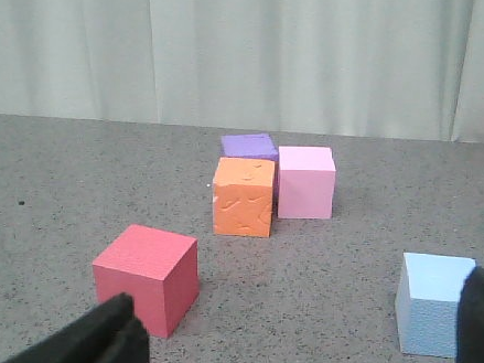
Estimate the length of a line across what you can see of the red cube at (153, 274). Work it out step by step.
Actual size ≈ 8.5 cm
Edges: (108, 245), (194, 300)
Size in the image = √((194 − 108)² + (300 − 245)²) = 102 px
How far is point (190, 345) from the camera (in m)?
0.43
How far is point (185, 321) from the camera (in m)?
0.46
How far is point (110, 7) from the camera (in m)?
0.72
